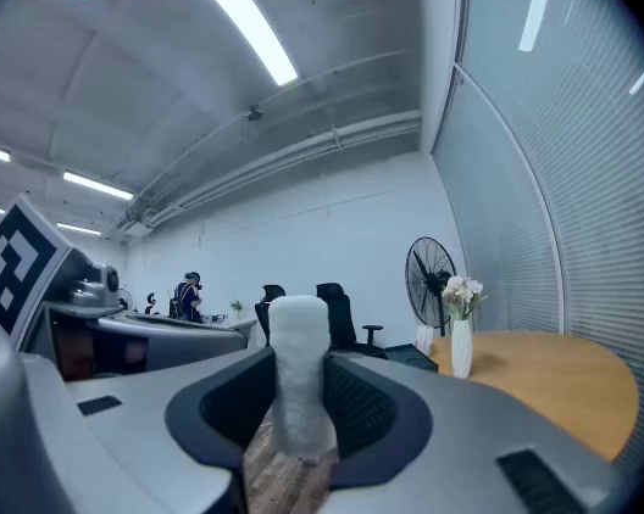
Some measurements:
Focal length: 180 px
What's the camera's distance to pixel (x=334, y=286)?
224 cm
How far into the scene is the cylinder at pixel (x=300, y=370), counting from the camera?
9 cm
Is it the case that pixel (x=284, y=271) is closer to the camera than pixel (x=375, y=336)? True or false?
false
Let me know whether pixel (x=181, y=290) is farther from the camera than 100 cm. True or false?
true
